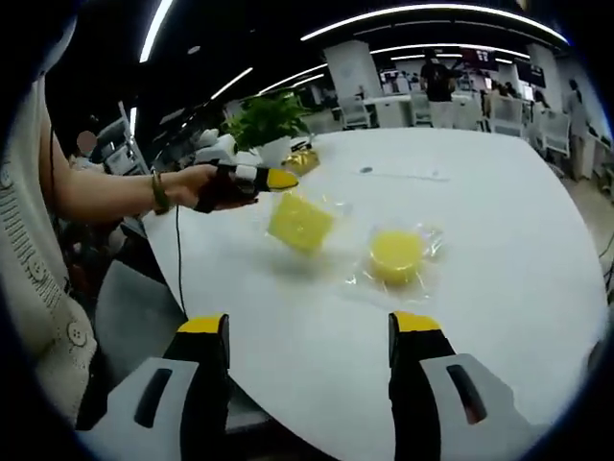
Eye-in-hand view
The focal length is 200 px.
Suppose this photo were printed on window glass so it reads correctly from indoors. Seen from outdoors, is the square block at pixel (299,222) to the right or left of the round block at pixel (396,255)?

right

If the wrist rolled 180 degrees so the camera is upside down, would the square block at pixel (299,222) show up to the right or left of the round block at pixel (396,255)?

right

